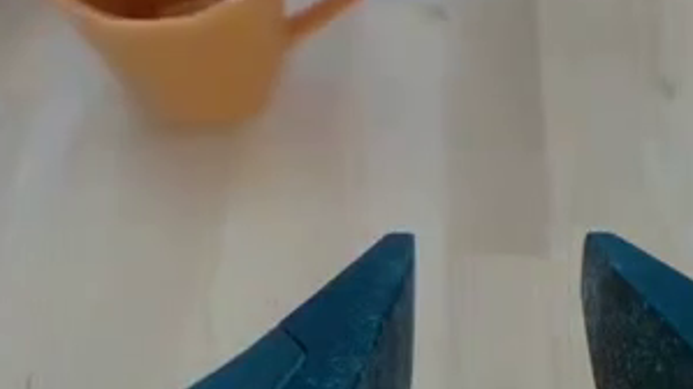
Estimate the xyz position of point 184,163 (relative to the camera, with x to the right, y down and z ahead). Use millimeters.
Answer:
(-72, -15, 348)

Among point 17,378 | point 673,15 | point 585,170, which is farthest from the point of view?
point 673,15

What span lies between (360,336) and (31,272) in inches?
11.40

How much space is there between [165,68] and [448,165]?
13.2 cm

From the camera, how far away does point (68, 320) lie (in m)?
0.324

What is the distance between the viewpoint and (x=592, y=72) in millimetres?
362

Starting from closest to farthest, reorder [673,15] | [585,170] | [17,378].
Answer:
[17,378], [585,170], [673,15]

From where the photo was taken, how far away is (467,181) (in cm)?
34.2

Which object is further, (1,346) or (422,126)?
(422,126)

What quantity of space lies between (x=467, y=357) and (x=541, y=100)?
0.128 meters

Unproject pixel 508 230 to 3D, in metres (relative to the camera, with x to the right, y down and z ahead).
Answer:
(0.073, 0.016, 0.333)

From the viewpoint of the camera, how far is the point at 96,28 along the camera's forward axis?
0.891 ft

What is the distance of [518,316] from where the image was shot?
0.320 metres

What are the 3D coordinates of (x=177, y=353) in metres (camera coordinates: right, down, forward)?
(-0.067, 0.063, 0.318)

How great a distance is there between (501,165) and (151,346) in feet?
0.556

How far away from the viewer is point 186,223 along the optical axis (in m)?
0.338

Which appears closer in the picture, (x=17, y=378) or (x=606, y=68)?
(x=17, y=378)

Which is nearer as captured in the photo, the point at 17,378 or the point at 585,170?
the point at 17,378

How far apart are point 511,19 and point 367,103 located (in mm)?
89

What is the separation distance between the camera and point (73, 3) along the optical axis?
0.873ft

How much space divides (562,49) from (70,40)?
0.792 ft

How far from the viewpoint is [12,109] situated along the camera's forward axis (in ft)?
1.177

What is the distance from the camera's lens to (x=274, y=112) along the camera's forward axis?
356 millimetres
